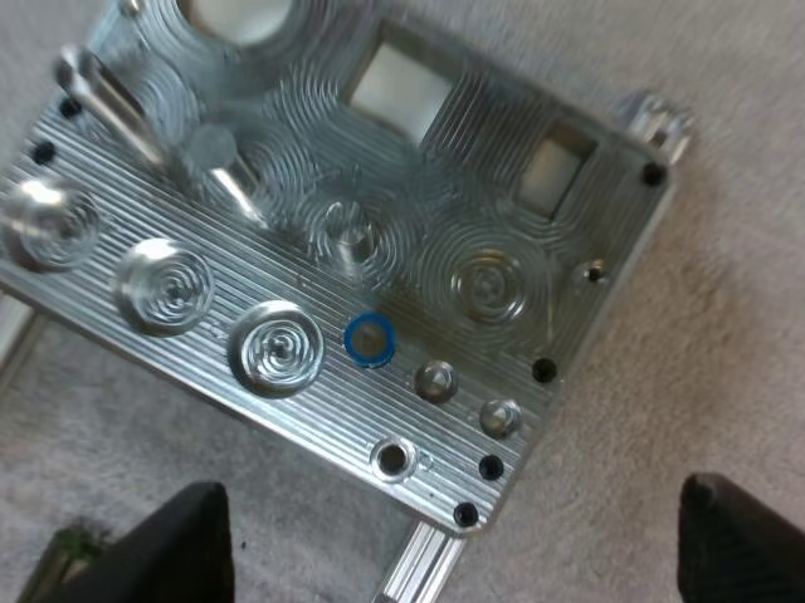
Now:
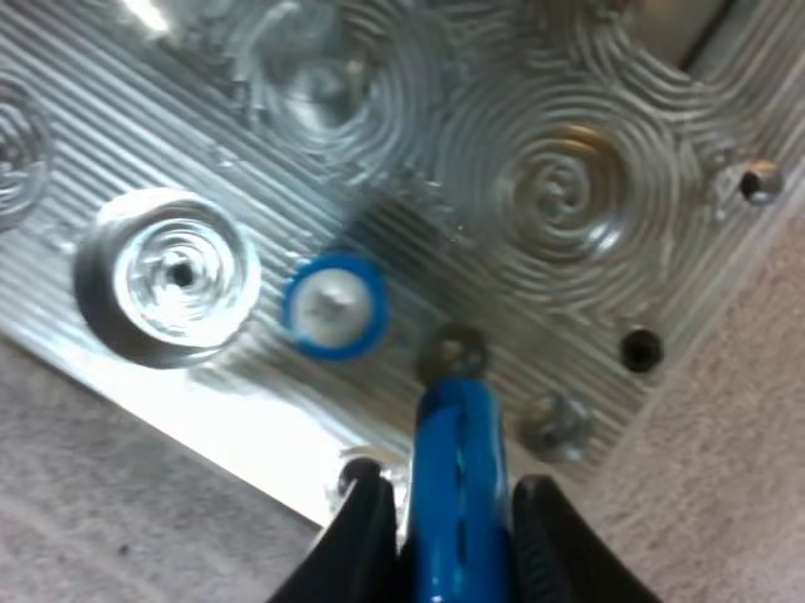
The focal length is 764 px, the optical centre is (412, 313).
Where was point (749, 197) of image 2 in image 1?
[594, 281]
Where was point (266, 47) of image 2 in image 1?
[323, 224]
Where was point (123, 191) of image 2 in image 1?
[252, 303]
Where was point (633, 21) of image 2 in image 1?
[515, 194]
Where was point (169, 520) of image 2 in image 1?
[271, 524]
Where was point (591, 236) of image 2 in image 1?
[508, 309]
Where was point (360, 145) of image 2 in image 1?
[375, 269]
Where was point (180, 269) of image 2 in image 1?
[280, 348]
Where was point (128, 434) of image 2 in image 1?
[244, 467]
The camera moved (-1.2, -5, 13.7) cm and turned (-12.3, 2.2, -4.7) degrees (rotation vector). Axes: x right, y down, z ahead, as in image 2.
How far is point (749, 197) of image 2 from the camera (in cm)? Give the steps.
In image 1: (594, 281)
Lens distortion: small
Corrected for the turn = (594, 281) rotated by (12.3, -2.2, 4.7) degrees = (577, 128)
Parallax in x = 577 - 749 = -172 px
Pixels from centre = 577 - 412 = 165 px
Depth = (focal length · move right - pixels from centre · move ahead) / parallax = (764 · (-1.2) - 165 · 13.7) / (-172) = (-916.8 - 2260.5) / (-172) = -3177.3 / (-172) = 18.5 cm
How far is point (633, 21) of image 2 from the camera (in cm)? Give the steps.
In image 1: (515, 194)
Lens distortion: small
Corrected for the turn = (515, 194) rotated by (12.3, -2.2, 4.7) degrees = (507, 27)
Parallax in x = 507 - 633 = -126 px
Pixels from centre = 507 - 412 = 95 px
Depth = (focal length · move right - pixels from centre · move ahead) / parallax = (764 · (-1.2) - 95 · 13.7) / (-126) = (-916.8 - 1301.5) / (-126) = -2218.3 / (-126) = 17.6 cm
